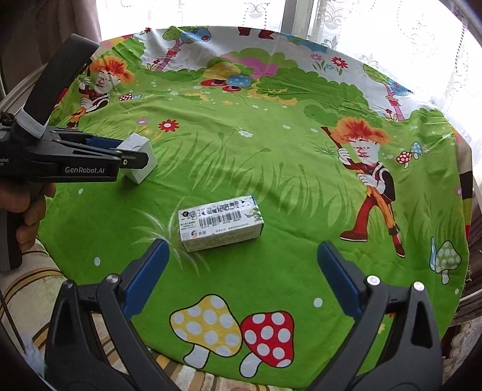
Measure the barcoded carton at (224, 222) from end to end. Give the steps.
Actual size: about 7.2 cm
Edges: (180, 232), (261, 214)
Apparent size = sqrt((261 - 180)^2 + (232 - 214)^2) = 83 px
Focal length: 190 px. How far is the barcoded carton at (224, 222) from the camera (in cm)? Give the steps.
Depth = focal length * actual size / apparent size = 190 * 7.2 / 83 = 16.5 cm
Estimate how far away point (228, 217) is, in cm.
15.9
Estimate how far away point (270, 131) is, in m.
0.280
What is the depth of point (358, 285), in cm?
6.4
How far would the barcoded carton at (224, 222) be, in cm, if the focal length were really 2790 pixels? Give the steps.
Depth = focal length * actual size / apparent size = 2790 * 7.2 / 83 = 242.0 cm
